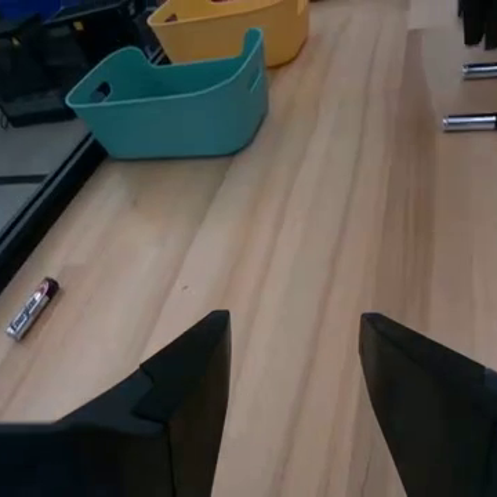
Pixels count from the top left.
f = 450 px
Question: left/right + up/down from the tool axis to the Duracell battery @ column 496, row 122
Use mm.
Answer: 146 right, 37 up

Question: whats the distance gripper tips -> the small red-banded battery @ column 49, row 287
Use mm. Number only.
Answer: 226

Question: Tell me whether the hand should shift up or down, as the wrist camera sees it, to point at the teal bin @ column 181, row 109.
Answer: up

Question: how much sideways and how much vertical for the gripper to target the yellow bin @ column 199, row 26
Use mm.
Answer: 61 left, 112 up

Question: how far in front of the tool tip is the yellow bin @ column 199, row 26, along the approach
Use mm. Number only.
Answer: 362

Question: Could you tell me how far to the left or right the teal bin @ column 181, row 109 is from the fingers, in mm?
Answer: 61 left

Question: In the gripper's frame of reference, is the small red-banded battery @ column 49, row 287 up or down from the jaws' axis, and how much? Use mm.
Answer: 63 down

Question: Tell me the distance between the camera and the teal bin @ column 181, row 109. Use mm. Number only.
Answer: 315

